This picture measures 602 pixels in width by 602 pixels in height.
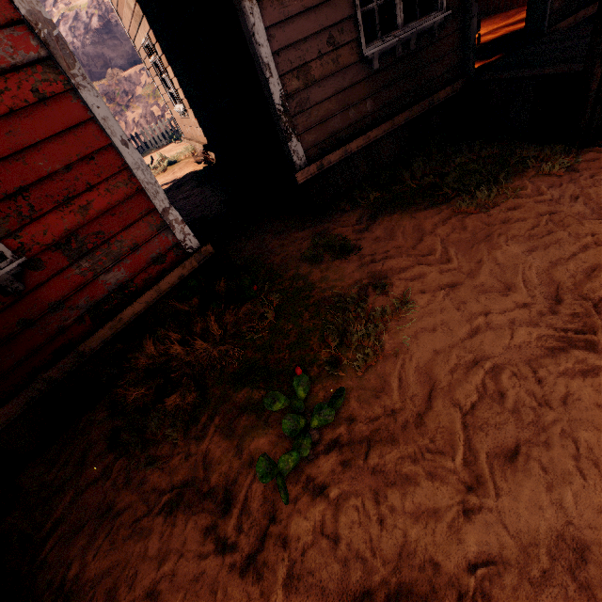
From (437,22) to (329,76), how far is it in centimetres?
175

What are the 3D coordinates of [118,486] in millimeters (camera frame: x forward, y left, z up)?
(2443, 1485, -1508)

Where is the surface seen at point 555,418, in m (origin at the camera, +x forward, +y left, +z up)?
(1.89, -1.60, -0.74)

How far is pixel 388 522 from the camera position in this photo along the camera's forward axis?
1740 millimetres

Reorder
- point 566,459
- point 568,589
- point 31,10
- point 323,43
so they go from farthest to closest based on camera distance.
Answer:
point 323,43 > point 31,10 > point 566,459 > point 568,589

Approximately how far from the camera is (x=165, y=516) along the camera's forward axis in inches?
84.4

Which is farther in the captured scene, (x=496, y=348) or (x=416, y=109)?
(x=416, y=109)

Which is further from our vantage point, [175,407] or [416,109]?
[416,109]

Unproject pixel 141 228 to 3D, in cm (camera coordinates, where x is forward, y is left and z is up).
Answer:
(306, 162, 74)

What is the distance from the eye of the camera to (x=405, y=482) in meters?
1.86

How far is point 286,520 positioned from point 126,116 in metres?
23.3

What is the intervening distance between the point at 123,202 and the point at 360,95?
10.8 ft

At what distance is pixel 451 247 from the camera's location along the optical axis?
3164 millimetres

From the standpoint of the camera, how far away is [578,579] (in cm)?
145

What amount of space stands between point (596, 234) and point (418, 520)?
2943 millimetres

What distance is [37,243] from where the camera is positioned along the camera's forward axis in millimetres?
2498

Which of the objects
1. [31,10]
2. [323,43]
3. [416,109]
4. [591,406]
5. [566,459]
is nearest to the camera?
[566,459]

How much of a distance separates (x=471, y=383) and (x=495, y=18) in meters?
9.80

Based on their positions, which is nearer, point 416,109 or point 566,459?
point 566,459

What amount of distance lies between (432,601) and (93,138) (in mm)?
3949

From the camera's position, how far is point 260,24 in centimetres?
313

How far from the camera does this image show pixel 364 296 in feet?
9.52

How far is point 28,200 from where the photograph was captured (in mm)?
2404
